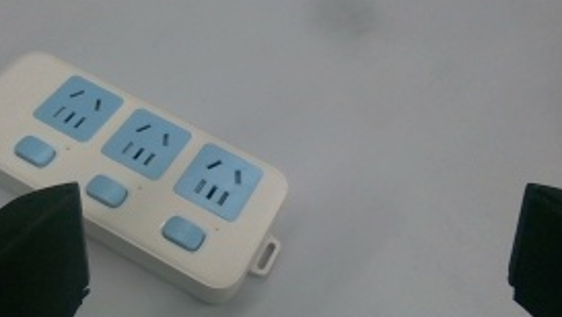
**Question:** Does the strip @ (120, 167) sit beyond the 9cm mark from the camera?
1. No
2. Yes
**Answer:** 2

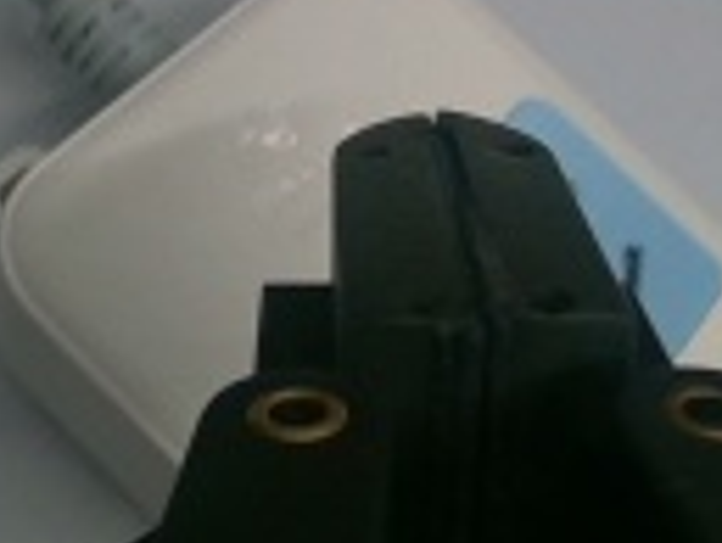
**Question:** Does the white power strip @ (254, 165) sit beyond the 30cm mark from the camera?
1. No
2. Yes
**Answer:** 1

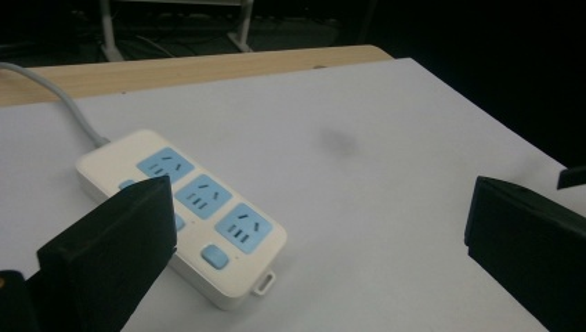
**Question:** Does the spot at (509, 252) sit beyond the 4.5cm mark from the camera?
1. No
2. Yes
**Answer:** 2

